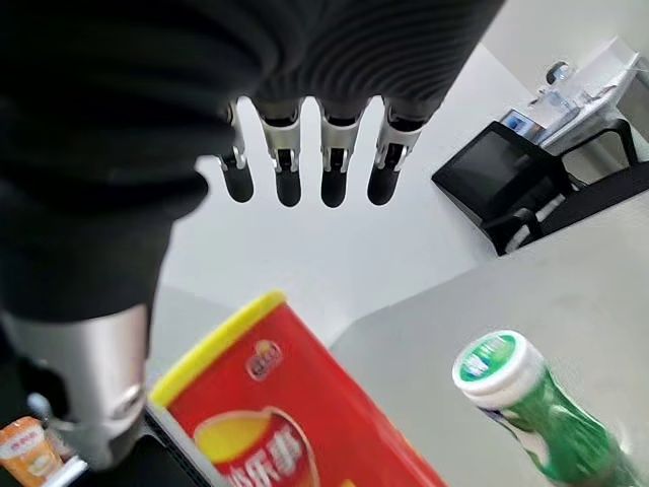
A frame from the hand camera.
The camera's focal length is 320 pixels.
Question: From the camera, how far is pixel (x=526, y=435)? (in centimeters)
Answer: Around 17.3 cm.

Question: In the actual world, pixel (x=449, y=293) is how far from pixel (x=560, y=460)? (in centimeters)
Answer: 42.1 cm or so.

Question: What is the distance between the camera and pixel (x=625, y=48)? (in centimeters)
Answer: Its depth is about 129.7 cm.

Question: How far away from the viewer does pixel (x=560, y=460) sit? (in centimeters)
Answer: Somewhere near 16.5 cm.

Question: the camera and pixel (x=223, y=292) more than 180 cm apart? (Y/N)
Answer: N

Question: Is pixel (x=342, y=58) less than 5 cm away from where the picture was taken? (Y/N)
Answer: N

